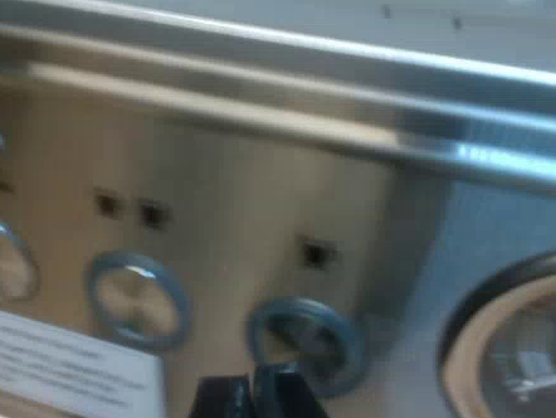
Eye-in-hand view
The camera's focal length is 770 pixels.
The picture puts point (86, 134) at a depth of 4.5 in.
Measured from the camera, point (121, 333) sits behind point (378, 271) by 1.0 in.
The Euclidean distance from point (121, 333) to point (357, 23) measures 2.7 in.
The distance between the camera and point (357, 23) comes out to 4.0 in.
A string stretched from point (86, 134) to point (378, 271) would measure 1.9 in.
